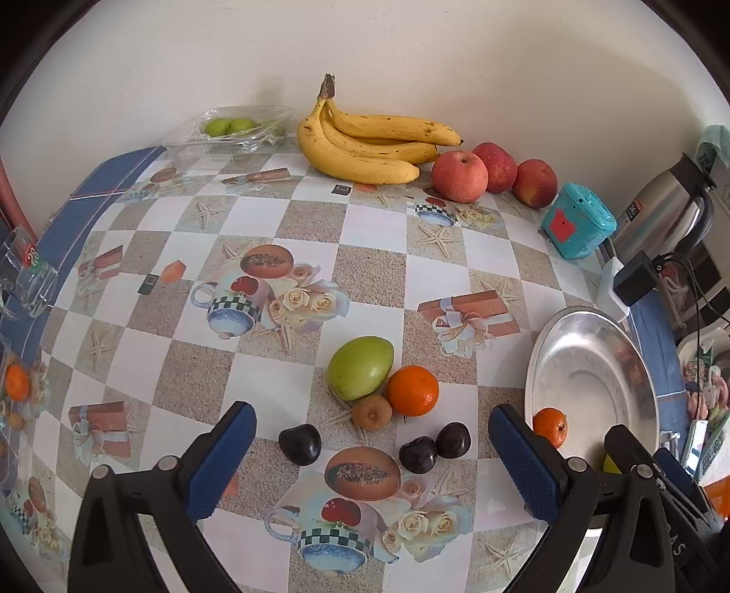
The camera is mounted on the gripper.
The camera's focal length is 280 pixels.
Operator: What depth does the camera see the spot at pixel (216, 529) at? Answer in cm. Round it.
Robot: 14cm
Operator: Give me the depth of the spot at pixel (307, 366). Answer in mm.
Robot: 209mm
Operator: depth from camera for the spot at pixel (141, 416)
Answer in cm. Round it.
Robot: 16cm
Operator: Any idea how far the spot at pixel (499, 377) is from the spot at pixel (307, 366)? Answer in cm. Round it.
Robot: 16cm
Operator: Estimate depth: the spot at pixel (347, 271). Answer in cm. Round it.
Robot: 25cm
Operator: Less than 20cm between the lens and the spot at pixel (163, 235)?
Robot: No
